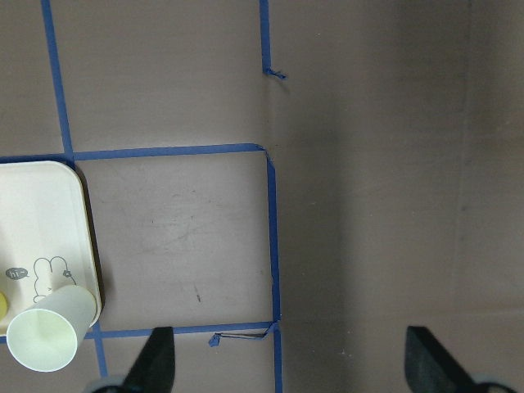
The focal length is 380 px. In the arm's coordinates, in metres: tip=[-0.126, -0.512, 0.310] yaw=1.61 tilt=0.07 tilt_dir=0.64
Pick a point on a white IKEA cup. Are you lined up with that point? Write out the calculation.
White IKEA cup: at (46, 333)
Going straight down, the gripper lands at: (265, 200)
Error right in the image ≈ -0.272 m
Error up in the image ≈ -0.152 m
Image right, in the arm's axes = (cos(yaw), sin(yaw)) = (cos(1.61), sin(1.61)) = (-0.039, 0.999)
Image up, in the arm's axes = (-sin(yaw), cos(yaw)) = (-0.999, -0.039)
Move = error right × image right + error up × image up = -0.272 × (-0.039, 0.999) + (-0.152) × (-0.999, -0.039) = (0.162, -0.266) m
New position = tip + move = (-0.126, -0.512) + (0.162, -0.266) = (0.036, -0.778) m
Length of the move = √(0.162² + (-0.266)²) = 0.311 m
Lined up (within 0.02 m)? 0.311 ≥ 0.02, so no
